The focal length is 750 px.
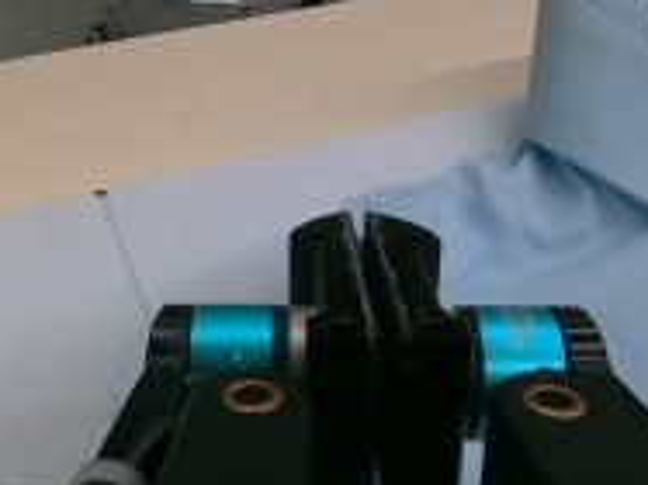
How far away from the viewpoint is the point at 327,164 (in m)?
0.208

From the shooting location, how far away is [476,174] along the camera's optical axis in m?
0.210

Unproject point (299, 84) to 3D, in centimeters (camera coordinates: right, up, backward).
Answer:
(-0.8, 5.2, -24.9)

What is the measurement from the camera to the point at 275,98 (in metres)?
0.244

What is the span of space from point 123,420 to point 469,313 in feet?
0.137

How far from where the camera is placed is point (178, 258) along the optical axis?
0.595ft

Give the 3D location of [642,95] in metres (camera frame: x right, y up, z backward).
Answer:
(0.085, 0.039, -0.205)

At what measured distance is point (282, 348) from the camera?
0.087m

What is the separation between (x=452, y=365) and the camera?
8.2 cm

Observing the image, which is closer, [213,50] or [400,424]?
[400,424]

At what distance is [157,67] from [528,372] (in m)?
0.192

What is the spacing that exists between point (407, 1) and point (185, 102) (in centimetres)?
10.3

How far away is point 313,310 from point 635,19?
181 millimetres

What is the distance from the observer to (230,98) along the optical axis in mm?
241

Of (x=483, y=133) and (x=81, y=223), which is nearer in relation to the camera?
(x=81, y=223)

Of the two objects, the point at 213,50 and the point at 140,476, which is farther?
the point at 213,50

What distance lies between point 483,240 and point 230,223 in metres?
0.065

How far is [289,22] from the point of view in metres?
0.272

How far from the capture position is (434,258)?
0.111 meters

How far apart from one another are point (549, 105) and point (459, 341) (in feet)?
0.461

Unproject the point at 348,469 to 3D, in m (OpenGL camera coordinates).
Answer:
(0.003, -0.026, -0.085)

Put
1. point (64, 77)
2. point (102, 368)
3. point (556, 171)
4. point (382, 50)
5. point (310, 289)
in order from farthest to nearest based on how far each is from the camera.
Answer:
point (382, 50) → point (64, 77) → point (556, 171) → point (102, 368) → point (310, 289)

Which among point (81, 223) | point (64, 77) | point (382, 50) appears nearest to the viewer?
point (81, 223)
